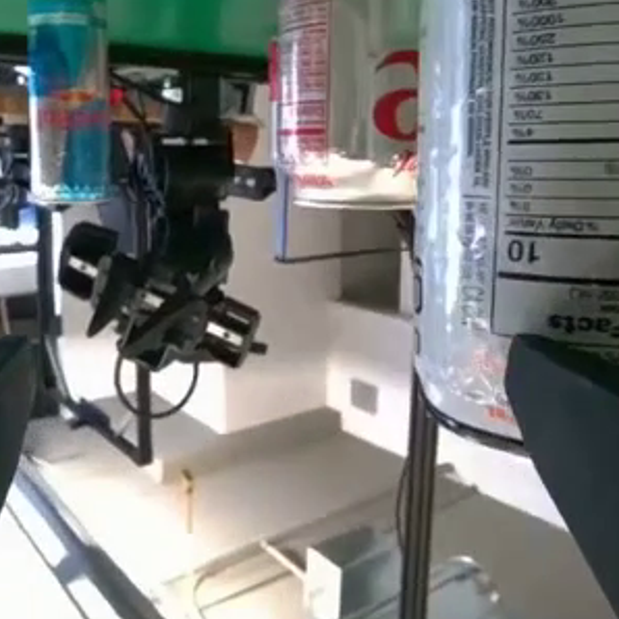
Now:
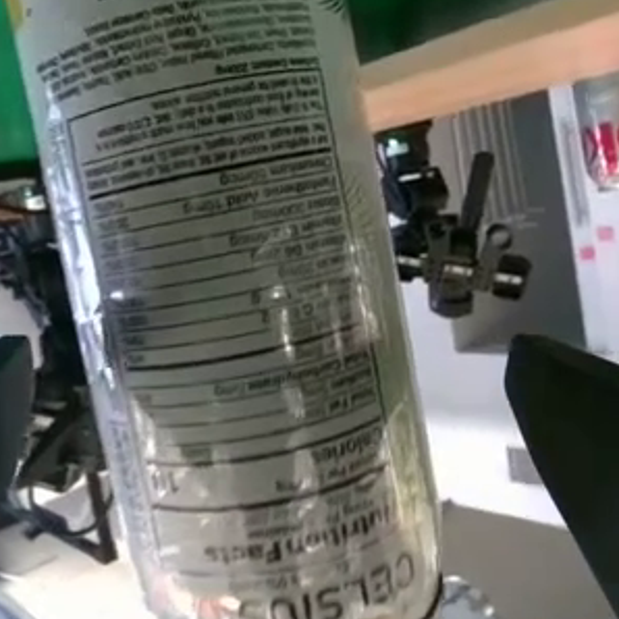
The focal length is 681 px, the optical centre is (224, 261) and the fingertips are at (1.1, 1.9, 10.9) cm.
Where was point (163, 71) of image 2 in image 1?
out of view
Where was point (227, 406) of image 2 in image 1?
[614, 184]
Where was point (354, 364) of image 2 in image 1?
out of view
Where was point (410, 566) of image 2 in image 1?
out of view
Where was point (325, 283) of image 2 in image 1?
out of view
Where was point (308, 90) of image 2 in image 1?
out of view
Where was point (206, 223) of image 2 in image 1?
out of view
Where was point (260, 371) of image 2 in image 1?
out of view
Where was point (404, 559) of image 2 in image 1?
out of view
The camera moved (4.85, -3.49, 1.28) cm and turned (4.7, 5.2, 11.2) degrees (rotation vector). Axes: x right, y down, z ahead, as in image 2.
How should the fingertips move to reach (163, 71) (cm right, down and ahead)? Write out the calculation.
Same point in image 1: out of view, so can't triangulate
Estimated depth ≈ 9.7 cm
Right of the camera = (x - centre x) * depth / focal length = (163 - 224) * 9.7 / 681 = -0.9 cm
Down from the camera = (y - centre y) * depth / focal length = (71 - 261) * 9.7 / 681 = -2.7 cm
Offset = (right, down, depth) - fingertips = (-0.9, -2.7, 9.7) - (1.1, 1.9, 10.9) = (-2.0, -4.6, -1.2) cm
Is that point where the fingertips would close? no
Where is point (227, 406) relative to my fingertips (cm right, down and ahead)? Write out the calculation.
Same point in image 1: (614, 184)
Lens distortion: small
With the camera's turn undone = (614, 184) rotated by (-4.7, -5.2, -11.2) degrees = (517, 178)
Parallax in x = 517 - 227 = 290 px
Pixels from centre = 517 - 224 = 293 px
Depth = (focal length * move right - pixels from centre * move ahead) / parallax = (681 * 4.85 - 293 * 1.28) / 290 = (3302.85 - 375.04) / 290 = 2927.81 / 290 = 10.1 cm
Right of the camera = (x - centre x) * depth / focal length = (227 - 224) * 10.1 / 681 = 0.0 cm
Down from the camera = (y - centre y) * depth / focal length = (406 - 261) * 10.1 / 681 = 2.2 cm
Offset = (right, down, depth) - fingertips = (0.0, 2.2, 10.1) - (1.1, 1.9, 10.9) = (-1.1, 0.3, -0.8) cm
Is that point where the fingertips would close? yes
